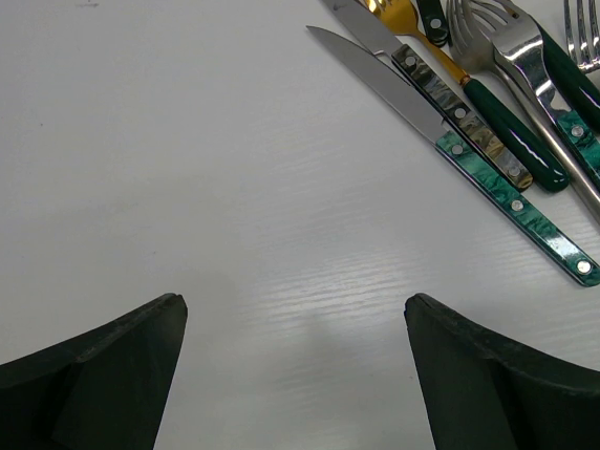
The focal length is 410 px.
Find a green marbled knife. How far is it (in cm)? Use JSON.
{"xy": [375, 73], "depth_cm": 25.8}
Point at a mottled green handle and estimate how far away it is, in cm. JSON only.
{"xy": [527, 217], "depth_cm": 22.3}
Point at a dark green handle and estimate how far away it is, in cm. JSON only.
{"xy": [529, 149], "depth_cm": 22.5}
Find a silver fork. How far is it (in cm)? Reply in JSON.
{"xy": [596, 56], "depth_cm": 22.6}
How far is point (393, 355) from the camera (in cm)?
23.4
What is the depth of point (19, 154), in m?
0.315
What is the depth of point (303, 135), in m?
0.265
